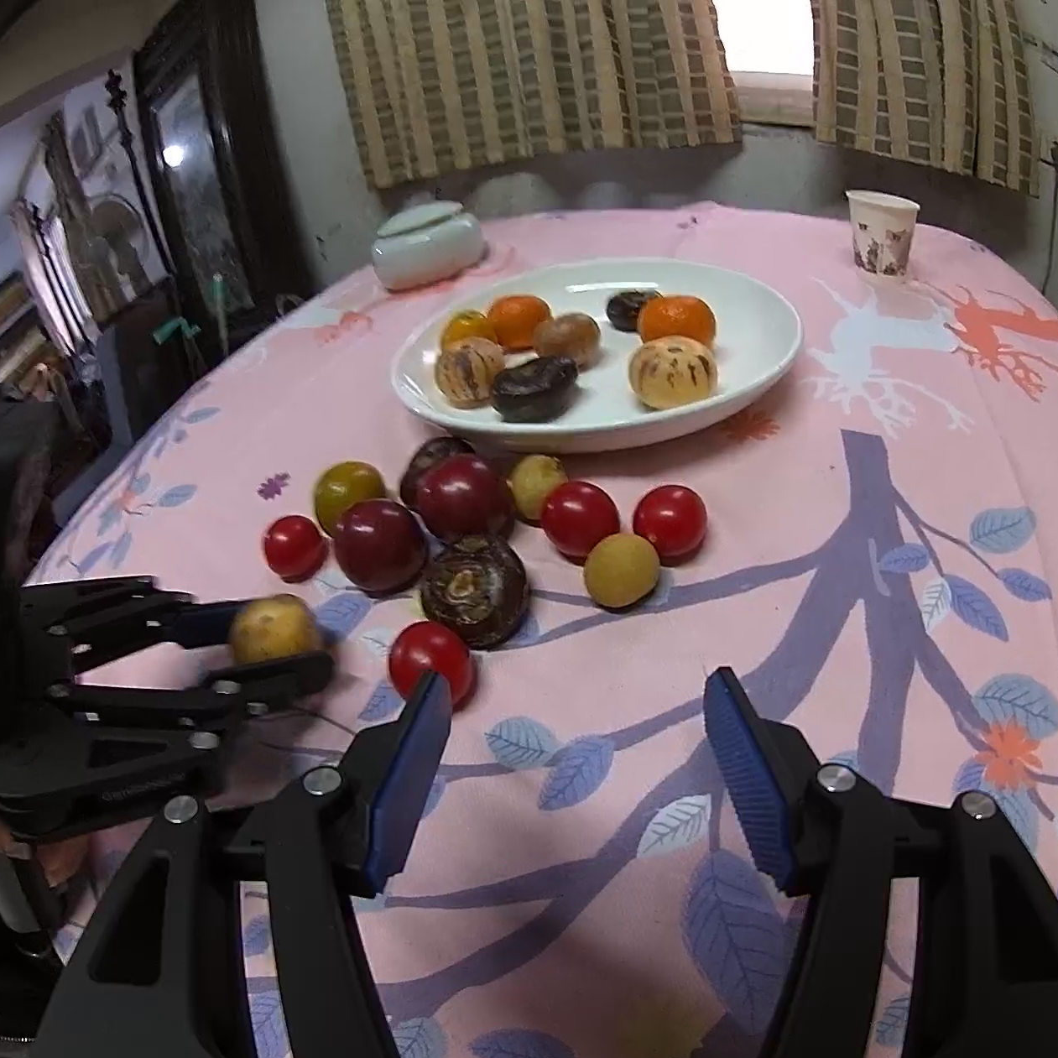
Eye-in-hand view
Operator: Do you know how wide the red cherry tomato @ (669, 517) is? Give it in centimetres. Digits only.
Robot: 2.9
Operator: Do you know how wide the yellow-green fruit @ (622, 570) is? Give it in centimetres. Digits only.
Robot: 2.9
